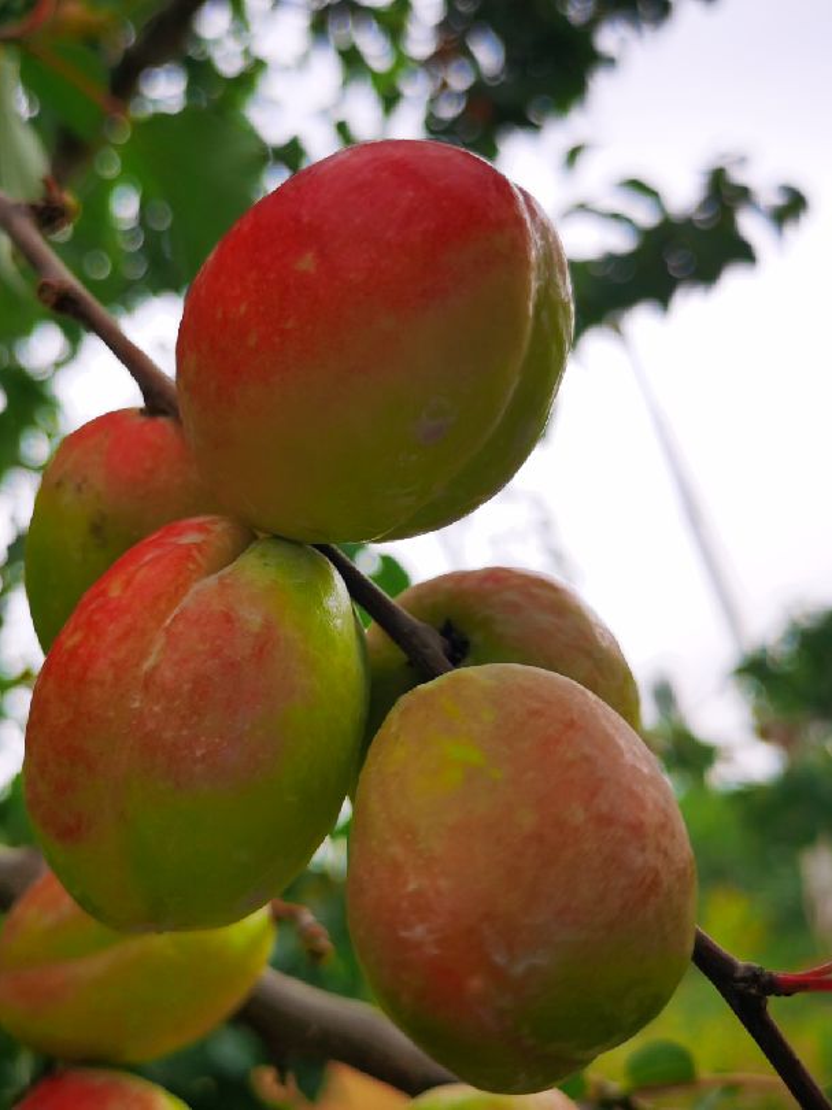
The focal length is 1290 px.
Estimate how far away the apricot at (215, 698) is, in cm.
14.4
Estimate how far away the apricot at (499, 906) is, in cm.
13.0
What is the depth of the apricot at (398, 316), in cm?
14.8
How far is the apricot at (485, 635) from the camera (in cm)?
17.2
